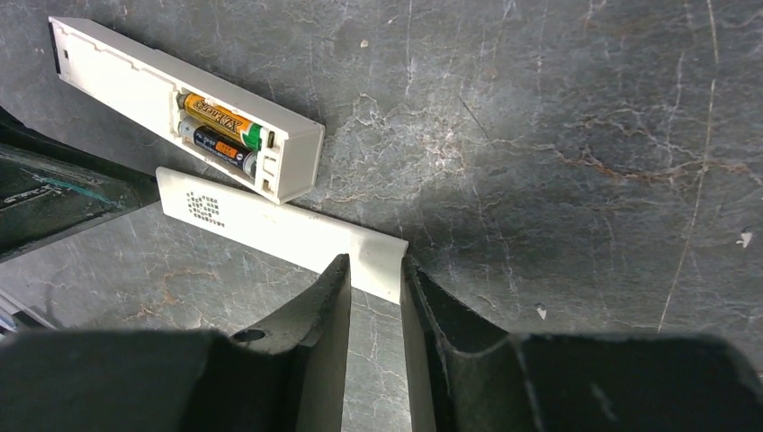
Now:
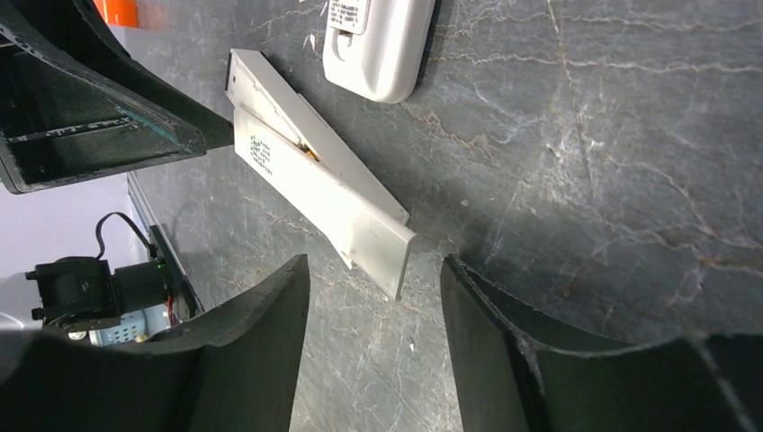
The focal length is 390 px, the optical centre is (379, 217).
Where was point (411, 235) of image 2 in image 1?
moved
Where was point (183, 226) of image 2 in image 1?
[57, 288]
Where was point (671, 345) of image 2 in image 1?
on the gripper
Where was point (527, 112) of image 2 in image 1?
out of view
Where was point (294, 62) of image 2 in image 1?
[127, 0]
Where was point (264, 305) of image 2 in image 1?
on the gripper
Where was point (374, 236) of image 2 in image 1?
moved
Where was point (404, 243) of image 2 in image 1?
moved
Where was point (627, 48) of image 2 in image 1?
out of view
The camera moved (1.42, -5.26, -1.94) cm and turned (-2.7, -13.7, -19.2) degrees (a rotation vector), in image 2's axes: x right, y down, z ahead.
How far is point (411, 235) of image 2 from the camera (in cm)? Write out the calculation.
Same point in image 1: it moved, so can't triangulate
Depth by eye ≈ 13.0 cm
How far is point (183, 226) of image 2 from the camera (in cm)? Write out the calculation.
Same point in image 1: (57, 288)
Lens distortion: small
With the camera's turn undone = (57, 288) rotated by (2.7, 13.7, 19.2) degrees = (188, 181)
Parallax in y = 181 - 226 = -45 px
Pixels from centre = 181 - 217 = -36 px
Depth = (focal length × move down - pixels from centre × move ahead) / parallax = (390 × (-5.26) - (-36) × (-1.94)) / (-45) = (-2051.4 - 69.84) / (-45) = -2121.24 / (-45) = 47.1 cm
